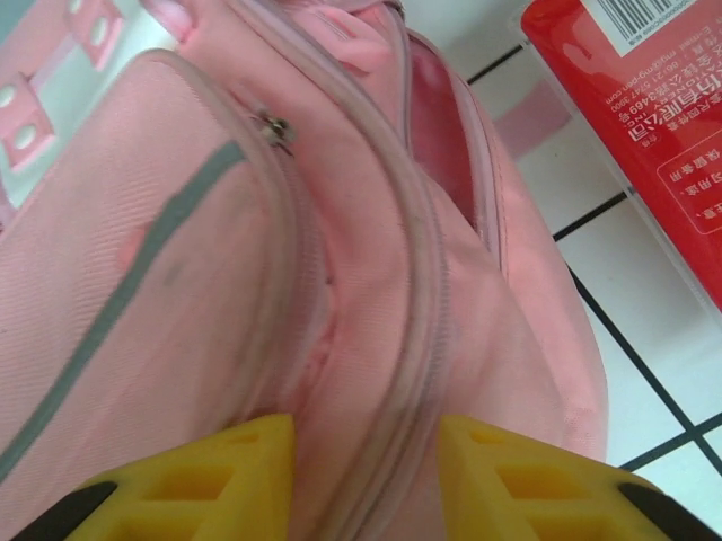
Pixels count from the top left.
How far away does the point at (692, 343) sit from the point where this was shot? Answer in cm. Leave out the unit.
19.2
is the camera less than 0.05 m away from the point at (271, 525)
no
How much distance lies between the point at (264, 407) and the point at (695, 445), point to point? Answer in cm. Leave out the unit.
18.7
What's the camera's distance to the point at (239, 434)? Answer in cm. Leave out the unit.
8.2
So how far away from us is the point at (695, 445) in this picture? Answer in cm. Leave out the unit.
18.4
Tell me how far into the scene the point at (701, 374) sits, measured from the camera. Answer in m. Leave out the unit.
0.189
